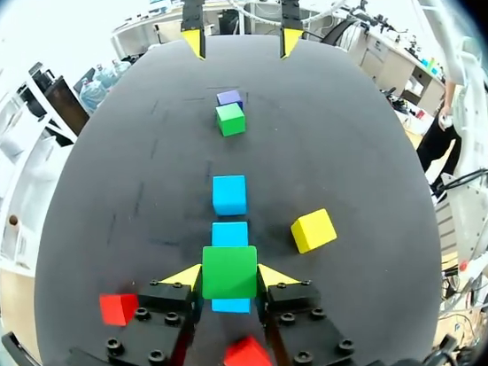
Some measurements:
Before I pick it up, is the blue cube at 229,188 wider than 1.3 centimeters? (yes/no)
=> yes
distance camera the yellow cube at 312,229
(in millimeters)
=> 151 millimeters
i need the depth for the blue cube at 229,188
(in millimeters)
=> 176 millimeters
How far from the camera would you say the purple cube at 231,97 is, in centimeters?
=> 23.4 centimeters
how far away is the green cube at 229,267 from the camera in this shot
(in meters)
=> 0.097 meters
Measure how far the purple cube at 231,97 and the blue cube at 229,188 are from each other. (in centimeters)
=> 14.3 centimeters
